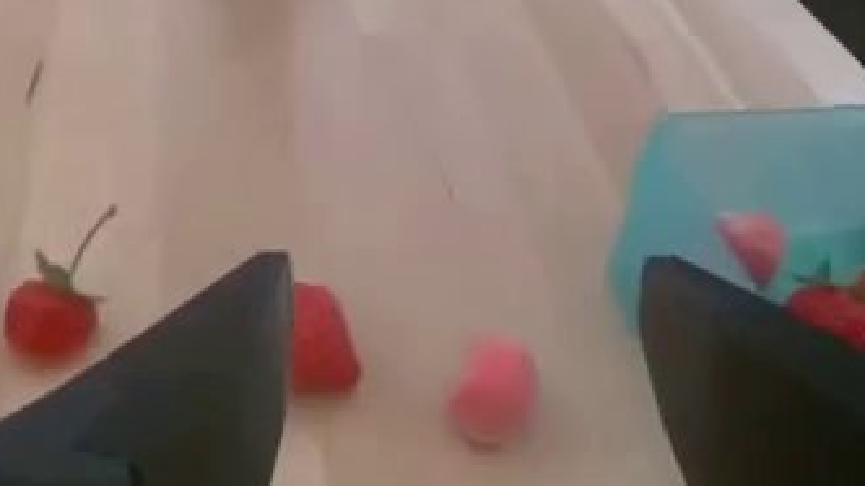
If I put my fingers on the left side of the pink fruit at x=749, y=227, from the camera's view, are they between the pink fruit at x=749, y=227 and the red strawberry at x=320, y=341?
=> yes
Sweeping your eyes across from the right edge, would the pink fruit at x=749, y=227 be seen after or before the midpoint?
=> before
